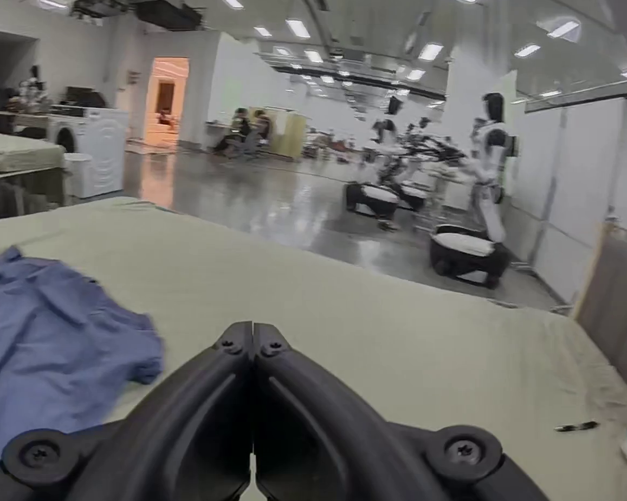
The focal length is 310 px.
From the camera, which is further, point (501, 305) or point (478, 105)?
point (478, 105)

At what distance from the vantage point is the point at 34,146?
4.269 feet

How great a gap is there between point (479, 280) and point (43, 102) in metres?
4.358

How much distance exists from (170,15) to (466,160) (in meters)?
6.791

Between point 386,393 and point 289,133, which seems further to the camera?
point 289,133

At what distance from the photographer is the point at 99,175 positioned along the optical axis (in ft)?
7.517

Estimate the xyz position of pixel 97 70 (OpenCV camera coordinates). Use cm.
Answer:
(-518.4, -433.5, 532.1)

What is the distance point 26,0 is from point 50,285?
7441 millimetres

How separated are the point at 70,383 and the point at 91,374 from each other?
3.7cm

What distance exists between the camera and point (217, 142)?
6732mm

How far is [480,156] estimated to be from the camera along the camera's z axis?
228.4 centimetres

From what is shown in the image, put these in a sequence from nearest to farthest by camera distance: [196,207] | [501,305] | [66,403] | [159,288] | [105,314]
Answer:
[66,403] < [105,314] < [159,288] < [501,305] < [196,207]

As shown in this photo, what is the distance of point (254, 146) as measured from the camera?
6875 millimetres

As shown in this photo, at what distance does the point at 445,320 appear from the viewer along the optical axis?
828 millimetres

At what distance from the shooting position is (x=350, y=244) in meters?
2.885

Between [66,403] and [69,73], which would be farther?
[69,73]

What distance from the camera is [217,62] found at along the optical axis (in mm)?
5992

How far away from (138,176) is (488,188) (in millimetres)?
3954

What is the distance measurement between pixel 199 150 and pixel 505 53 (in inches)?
283.65

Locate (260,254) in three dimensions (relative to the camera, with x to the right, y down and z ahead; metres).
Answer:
(-0.170, 0.013, 0.986)

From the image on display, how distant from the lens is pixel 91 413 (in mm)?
310

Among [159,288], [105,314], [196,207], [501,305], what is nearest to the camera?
[105,314]

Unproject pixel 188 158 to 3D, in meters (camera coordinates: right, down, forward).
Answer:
(-2.509, -1.841, 5.689)
